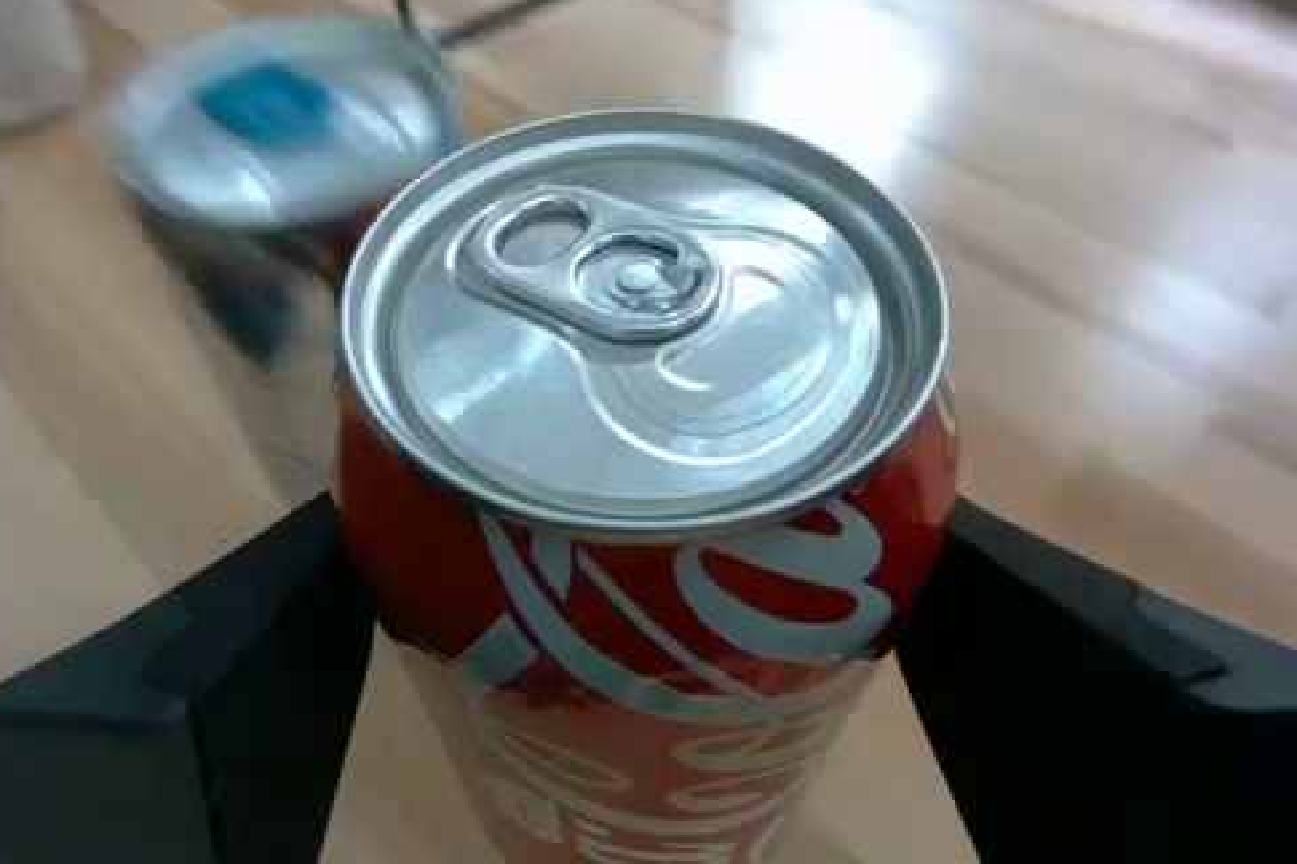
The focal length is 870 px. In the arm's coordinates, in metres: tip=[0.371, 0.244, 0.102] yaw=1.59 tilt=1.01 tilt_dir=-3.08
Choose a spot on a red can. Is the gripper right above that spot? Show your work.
Red can: at (645, 480)
Where the gripper would land: (656, 528)
Offset right in the image ≈ -0.002 m
Offset up in the image ≈ -0.014 m, ignoring height (the point only appears above the landing spot because of the viewpoint)
Image right, in the arm's axes = (cos(yaw), sin(yaw)) = (cos(1.59), sin(1.59)) = (-0.019, 1.000)
Image up, in the arm's axes = (-sin(yaw), cos(yaw)) = (-1.000, -0.019)
Move = offset right × image right + offset up × image up = -0.002 × (-0.019, 1.000) + (-0.014) × (-1.000, -0.019) = (0.014, -0.002) m
Goal = tip + move = (0.371, 0.244) + (0.014, -0.002) = (0.385, 0.242) m
Length of the move = √(0.014² + (-0.002)²) = 0.014 m
Lined up (within 0.02 m)? 0.014 < 0.02, so yes
